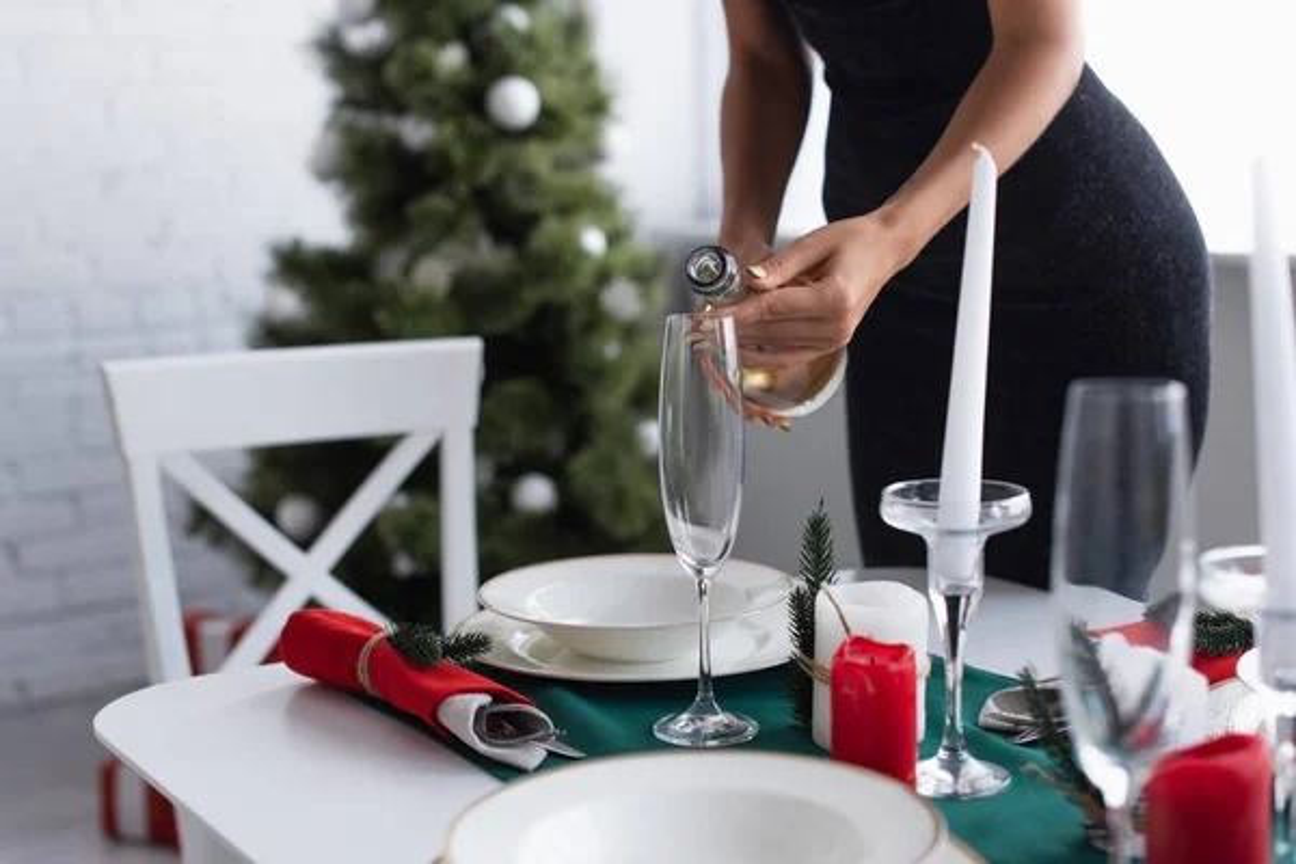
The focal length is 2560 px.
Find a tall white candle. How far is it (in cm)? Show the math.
Pixel: (970, 379)
Opposite edges: (953, 577), (983, 150)
Apparent size = √((983 − 953)² + (577 − 150)²) = 428 px
True size ≈ 24.7 cm
Depth = focal length × true size ÷ apparent size = 2560 × 24.7 ÷ 428 = 147.7 cm
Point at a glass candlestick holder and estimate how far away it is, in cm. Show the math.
Pixel: (955, 612)
Opposite edges: (938, 480), (960, 798)
Apparent size = √((960 − 938)² + (798 − 480)²) = 319 px
True size ≈ 18.5 cm
Depth = focal length × true size ÷ apparent size = 2560 × 18.5 ÷ 319 = 148.5 cm
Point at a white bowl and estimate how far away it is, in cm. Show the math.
Pixel: (629, 603)
Opposite edges: (482, 603), (785, 599)
Apparent size = √((785 − 482)² + (603 − 599)²) = 303 px
True size ≈ 21.4 cm
Depth = focal length × true size ÷ apparent size = 2560 × 21.4 ÷ 303 = 180.8 cm
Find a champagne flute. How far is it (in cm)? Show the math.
Pixel: (700, 495)
Opposite edges: (700, 318), (705, 746)
Apparent size = √((705 − 700)² + (746 − 318)²) = 428 px
True size ≈ 25.7 cm
Depth = focal length × true size ÷ apparent size = 2560 × 25.7 ÷ 428 = 153.7 cm
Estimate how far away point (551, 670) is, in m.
1.696
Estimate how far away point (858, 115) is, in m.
2.325
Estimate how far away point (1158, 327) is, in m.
2.225
